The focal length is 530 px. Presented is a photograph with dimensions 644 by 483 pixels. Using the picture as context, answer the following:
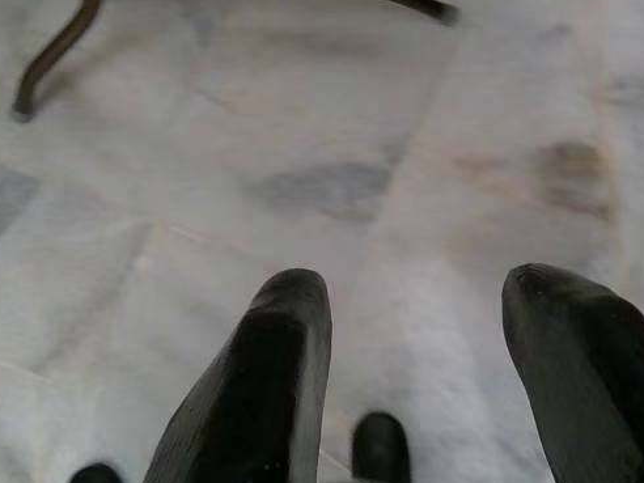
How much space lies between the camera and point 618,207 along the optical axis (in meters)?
0.653

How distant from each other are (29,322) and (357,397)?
1.471 ft

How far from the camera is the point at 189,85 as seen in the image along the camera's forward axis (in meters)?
0.821

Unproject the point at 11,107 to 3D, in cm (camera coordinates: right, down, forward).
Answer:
(-47.7, -20.5, 85.6)

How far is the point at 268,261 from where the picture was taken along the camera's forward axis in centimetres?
69.8

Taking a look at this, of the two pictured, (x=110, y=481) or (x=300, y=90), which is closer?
(x=110, y=481)

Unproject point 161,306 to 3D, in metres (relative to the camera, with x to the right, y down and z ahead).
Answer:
(-0.207, 0.086, 0.705)

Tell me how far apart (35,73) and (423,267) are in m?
0.592

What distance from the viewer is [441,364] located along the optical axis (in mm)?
637

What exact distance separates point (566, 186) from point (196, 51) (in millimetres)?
575

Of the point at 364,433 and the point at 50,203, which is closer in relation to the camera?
the point at 364,433

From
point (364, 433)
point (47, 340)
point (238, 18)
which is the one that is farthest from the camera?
point (238, 18)

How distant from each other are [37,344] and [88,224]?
172 mm

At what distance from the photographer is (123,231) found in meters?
0.747

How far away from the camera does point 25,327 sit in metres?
0.730

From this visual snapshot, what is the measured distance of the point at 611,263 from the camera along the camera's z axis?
0.638 m

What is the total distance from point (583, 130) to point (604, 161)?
5.1 centimetres

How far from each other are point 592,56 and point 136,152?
665mm

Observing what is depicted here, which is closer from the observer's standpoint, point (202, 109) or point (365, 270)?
point (365, 270)

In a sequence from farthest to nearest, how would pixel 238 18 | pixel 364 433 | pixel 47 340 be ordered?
pixel 238 18 → pixel 47 340 → pixel 364 433

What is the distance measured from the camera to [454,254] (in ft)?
2.177

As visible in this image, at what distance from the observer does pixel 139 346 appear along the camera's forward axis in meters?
0.697

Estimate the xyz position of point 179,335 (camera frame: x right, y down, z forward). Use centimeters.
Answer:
(-18.1, 12.1, 69.2)
